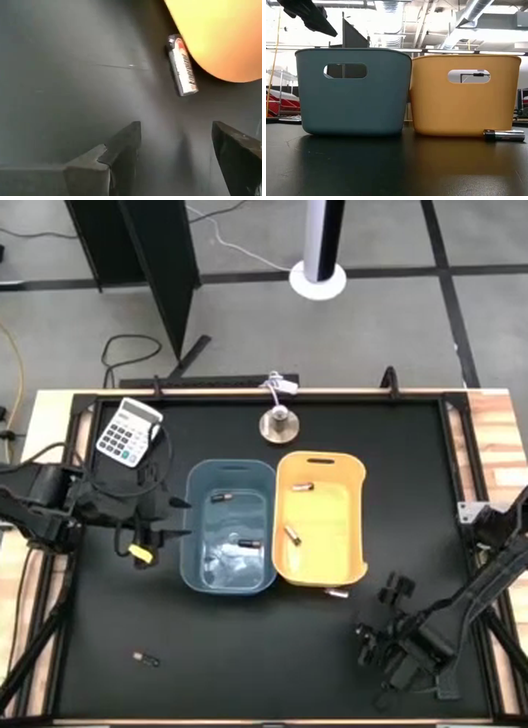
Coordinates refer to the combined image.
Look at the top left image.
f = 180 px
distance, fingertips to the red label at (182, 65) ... 2 inches
